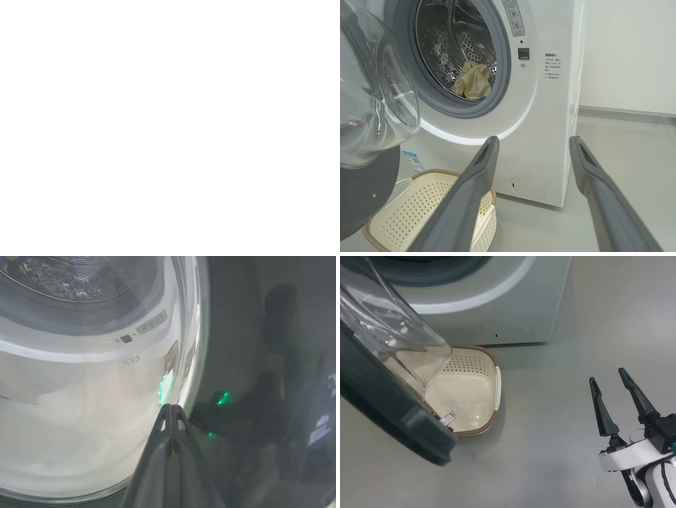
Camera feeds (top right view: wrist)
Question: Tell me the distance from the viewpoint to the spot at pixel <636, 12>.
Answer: Close to 0.720 metres.

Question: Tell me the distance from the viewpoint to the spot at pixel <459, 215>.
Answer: Close to 0.066 metres.

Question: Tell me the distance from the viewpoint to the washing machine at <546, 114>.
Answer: Close to 0.386 metres.

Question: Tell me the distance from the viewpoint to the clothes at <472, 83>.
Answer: Close to 0.591 metres.

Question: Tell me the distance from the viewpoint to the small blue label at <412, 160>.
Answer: Close to 0.693 metres.

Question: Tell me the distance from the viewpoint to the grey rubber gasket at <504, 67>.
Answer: Close to 0.388 metres.

